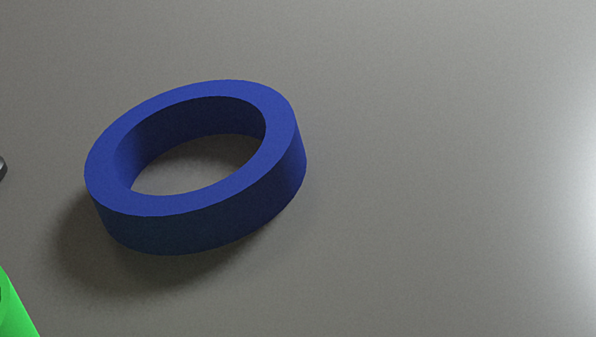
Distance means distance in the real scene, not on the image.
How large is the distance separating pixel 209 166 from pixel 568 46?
0.622 feet

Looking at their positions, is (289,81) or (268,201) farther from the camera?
(289,81)

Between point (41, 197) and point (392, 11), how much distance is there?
0.720 feet

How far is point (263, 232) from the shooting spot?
513 mm

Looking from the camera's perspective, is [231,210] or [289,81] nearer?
[231,210]

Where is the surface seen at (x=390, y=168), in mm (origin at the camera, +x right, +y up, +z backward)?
(43, 0, -527)

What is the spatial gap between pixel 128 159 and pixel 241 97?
6.3 cm

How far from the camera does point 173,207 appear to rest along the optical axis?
19.79 inches

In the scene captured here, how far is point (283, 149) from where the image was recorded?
518 millimetres

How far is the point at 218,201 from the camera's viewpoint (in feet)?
1.635

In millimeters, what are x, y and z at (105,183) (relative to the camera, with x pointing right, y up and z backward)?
(-90, -7, -529)

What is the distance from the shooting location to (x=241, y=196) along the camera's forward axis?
19.76 inches

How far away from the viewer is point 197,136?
0.583 metres

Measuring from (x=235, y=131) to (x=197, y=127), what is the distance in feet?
0.064

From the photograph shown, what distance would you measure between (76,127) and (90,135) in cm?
1.4

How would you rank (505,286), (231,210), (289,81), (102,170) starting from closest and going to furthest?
1. (505,286)
2. (231,210)
3. (102,170)
4. (289,81)

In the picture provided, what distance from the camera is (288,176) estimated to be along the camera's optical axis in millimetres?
521

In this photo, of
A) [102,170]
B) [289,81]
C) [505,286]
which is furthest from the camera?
[289,81]

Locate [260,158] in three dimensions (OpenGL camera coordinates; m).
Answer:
(-0.017, 0.005, -0.516)

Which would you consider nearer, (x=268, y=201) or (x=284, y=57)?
(x=268, y=201)

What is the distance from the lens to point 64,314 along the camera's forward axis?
19.72 inches

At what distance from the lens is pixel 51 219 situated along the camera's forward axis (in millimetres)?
559

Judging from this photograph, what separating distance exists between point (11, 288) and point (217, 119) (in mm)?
229
